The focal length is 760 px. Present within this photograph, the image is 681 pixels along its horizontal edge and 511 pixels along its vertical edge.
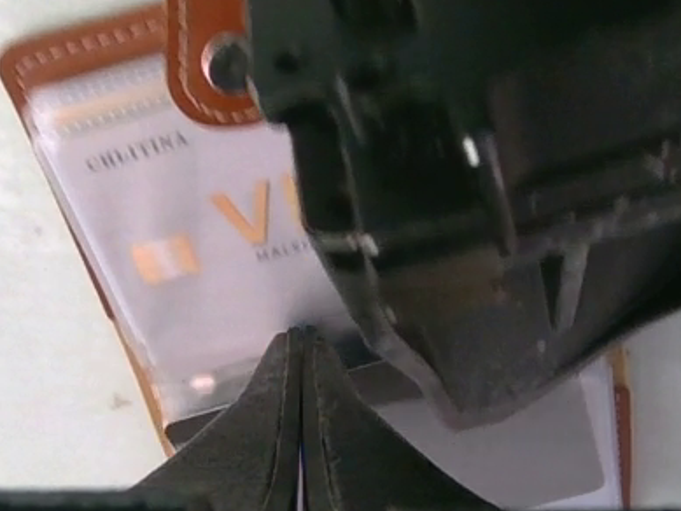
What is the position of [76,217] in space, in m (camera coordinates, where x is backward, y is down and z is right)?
(-0.134, -0.007, -0.048)

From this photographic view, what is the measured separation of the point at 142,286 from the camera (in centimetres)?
14.2

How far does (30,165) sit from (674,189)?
0.12 m

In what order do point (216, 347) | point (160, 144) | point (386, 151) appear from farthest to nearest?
1. point (216, 347)
2. point (160, 144)
3. point (386, 151)

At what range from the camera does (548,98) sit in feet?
0.17

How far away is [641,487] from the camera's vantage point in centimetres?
19.4

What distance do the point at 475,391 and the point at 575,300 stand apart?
0.03 metres

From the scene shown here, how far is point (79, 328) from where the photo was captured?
0.16 meters

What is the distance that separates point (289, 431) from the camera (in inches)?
3.68

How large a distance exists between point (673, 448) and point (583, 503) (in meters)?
0.03

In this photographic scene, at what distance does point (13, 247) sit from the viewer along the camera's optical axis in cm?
14.9

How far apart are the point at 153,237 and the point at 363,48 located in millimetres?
83

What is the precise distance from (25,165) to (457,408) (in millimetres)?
91

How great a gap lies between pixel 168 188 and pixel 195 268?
0.056 ft

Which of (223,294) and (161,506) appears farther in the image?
(223,294)

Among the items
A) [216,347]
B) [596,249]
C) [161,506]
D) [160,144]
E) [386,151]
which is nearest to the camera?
[161,506]

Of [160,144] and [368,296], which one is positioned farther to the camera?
[160,144]

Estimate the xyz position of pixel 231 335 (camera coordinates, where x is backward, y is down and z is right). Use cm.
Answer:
(-15.0, 1.6, -2.2)

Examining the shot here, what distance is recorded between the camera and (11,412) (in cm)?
16.8

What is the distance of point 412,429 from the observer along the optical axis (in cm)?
15.9

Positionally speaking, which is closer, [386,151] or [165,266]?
[386,151]

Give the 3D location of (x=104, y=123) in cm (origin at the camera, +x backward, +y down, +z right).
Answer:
(-12.6, -2.2, -4.0)

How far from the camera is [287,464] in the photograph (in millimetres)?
84
